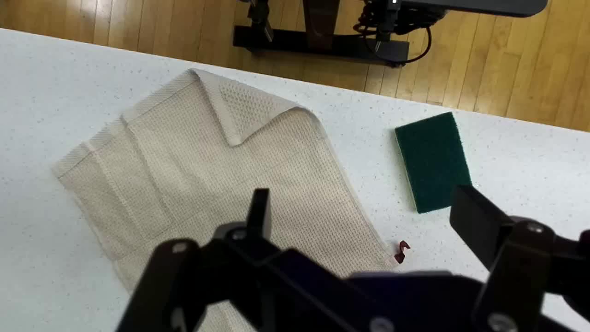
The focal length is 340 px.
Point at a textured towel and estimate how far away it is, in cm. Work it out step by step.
Position in the image: (162, 176)
Edge pixels: (118, 275), (329, 144)
Size in the image = √((329 - 118)² + (275 - 144)²) = 248 px
True size ≈ 33.2 cm
Depth = focal length · true size / size in the image = 340 · 33.2 / 248 = 45.5 cm
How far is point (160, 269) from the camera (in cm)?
9.7
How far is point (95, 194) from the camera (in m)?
0.447
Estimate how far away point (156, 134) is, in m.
0.435
